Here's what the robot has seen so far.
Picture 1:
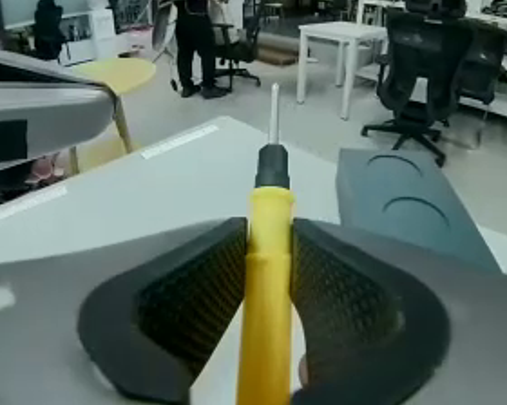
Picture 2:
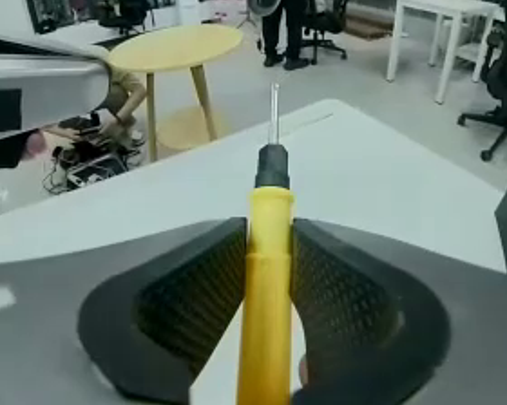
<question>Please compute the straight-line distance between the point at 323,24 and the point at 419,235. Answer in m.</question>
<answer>2.62 m</answer>
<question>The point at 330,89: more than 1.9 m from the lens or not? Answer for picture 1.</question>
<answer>yes</answer>
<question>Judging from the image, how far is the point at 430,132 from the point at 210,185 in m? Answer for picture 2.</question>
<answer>1.78 m</answer>
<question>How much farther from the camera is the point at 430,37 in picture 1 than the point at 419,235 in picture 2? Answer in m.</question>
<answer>0.82 m</answer>
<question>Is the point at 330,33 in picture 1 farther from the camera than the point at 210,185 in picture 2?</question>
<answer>yes</answer>
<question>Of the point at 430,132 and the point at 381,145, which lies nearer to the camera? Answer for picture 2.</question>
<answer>the point at 381,145</answer>
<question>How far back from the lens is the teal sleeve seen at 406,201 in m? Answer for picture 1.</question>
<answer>0.33 m</answer>
